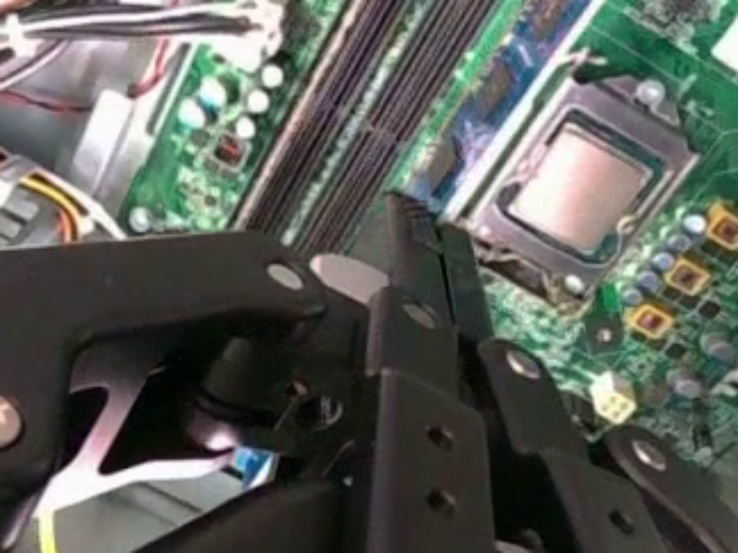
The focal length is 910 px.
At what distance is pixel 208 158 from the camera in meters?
0.28

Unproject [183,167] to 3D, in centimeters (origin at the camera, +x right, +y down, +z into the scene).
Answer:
(-5.8, -3.4, 28.3)

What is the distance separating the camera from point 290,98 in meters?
0.27

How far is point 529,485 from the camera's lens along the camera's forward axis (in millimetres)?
104

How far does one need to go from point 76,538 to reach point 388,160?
0.579ft

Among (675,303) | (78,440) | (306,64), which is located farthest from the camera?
(675,303)

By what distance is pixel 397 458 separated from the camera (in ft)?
0.29

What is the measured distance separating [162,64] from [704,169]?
0.542ft

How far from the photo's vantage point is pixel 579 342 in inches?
11.79

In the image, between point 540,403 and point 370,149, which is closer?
point 540,403

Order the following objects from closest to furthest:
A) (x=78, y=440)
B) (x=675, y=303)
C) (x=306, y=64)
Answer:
(x=78, y=440) → (x=306, y=64) → (x=675, y=303)

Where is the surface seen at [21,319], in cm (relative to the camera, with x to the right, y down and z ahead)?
(-3.4, 0.4, 8.6)

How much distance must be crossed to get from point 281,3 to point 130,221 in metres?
0.09

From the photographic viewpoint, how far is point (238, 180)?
0.927ft

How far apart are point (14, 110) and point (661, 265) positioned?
0.21m

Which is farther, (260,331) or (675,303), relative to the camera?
(675,303)

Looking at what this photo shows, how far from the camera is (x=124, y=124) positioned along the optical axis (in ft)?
0.93

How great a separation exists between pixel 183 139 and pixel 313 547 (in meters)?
0.21

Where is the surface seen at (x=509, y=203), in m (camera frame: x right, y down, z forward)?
(0.042, -0.022, 0.274)

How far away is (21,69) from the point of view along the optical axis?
0.22m

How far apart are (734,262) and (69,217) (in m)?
0.20

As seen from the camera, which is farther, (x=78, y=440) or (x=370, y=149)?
(x=370, y=149)

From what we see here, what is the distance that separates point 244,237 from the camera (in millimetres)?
123
